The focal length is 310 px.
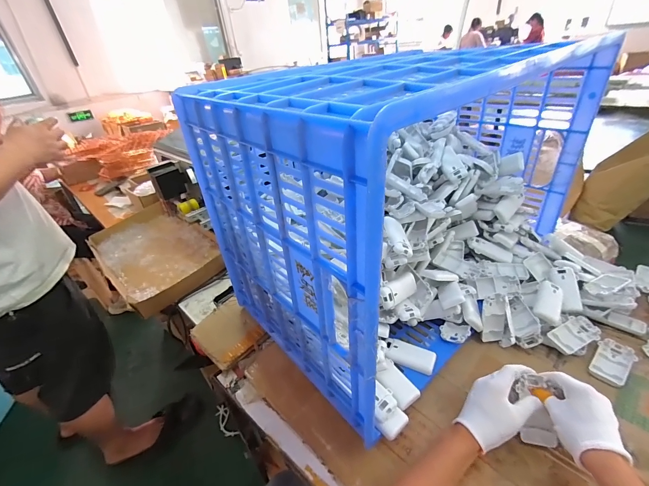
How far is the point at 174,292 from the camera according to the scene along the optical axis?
778 millimetres

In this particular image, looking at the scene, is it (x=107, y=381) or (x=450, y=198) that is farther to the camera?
(x=107, y=381)

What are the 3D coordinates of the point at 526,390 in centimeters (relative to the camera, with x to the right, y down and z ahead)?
(30.3, 22.1, 45.8)

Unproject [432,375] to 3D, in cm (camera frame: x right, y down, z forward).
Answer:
(18.2, 22.3, 51.5)

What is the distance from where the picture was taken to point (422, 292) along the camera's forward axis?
592 millimetres

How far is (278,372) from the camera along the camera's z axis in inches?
22.12

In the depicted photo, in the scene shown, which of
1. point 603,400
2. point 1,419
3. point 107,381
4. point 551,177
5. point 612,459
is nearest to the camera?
point 612,459

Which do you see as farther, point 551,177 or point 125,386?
point 125,386

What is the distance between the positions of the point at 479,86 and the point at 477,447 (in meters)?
0.446

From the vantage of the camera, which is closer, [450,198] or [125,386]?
[450,198]

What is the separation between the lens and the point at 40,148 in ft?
2.332

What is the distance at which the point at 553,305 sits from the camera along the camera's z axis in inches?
22.85

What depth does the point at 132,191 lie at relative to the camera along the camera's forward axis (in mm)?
1205

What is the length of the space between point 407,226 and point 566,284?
335 millimetres

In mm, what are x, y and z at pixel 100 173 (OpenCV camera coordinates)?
(-1106, -341, 1512)

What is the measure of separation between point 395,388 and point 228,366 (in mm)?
324

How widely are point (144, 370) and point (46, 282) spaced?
736 millimetres

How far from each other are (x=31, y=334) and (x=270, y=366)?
67.2 centimetres

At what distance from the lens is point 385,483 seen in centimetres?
43.4

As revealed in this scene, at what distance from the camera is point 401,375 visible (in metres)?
0.506

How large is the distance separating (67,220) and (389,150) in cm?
161.1

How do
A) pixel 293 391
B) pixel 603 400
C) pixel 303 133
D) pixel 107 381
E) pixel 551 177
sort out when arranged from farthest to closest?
pixel 107 381
pixel 551 177
pixel 293 391
pixel 603 400
pixel 303 133

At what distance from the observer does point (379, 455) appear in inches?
18.04
